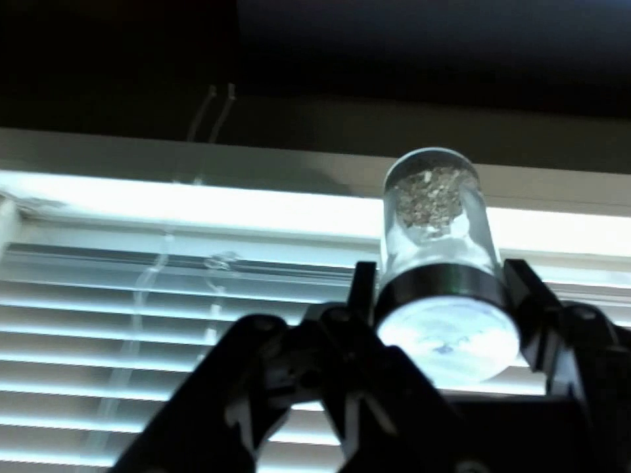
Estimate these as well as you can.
- how much farther is pixel (448, 168) compared to the bottle at (440, 243)
- 30 millimetres
- how far away is pixel (124, 41) from the bottle at (440, 243)
- 592 millimetres
- Pixel (367, 110) is how far from the camera?
- 557 millimetres
- Give me the depth of pixel (223, 322).
- 412 millimetres
